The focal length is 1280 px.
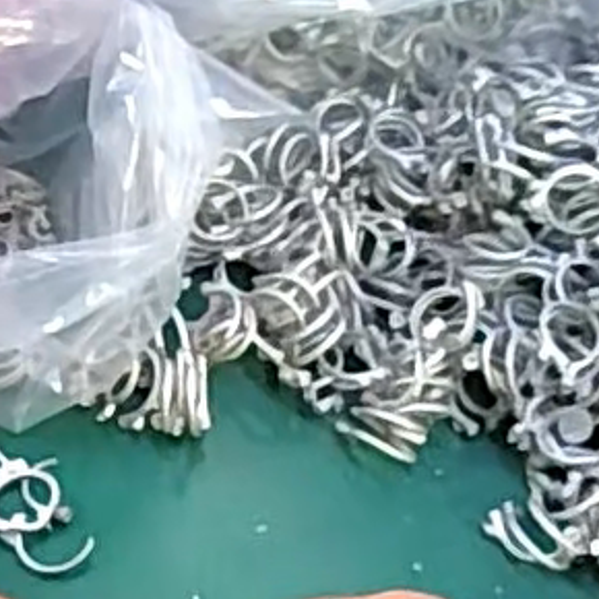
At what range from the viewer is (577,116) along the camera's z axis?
45.4 cm

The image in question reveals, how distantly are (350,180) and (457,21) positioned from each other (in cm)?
11.4

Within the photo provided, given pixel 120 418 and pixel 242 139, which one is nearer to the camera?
pixel 120 418

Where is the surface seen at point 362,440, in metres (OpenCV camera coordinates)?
(0.020, 0.045, 0.411)

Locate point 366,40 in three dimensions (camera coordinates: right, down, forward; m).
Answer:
(0.027, -0.103, 0.515)

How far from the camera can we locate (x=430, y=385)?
0.403 m

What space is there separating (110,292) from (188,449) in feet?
0.220

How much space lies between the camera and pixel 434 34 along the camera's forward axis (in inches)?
21.05

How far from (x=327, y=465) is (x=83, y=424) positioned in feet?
0.259

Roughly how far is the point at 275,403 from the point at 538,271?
95 millimetres

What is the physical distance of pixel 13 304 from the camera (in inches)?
14.65

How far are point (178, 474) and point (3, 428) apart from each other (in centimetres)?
5.8

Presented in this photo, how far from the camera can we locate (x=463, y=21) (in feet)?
1.775

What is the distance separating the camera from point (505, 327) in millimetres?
419

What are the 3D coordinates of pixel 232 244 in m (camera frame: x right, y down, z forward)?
(-0.023, -0.019, 0.443)

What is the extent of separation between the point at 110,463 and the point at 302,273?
0.086 meters

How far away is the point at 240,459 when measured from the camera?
0.412 m

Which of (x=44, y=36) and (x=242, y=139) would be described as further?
(x=242, y=139)

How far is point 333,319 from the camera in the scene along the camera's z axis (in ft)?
1.378

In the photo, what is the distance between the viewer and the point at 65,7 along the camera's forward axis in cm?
39.3
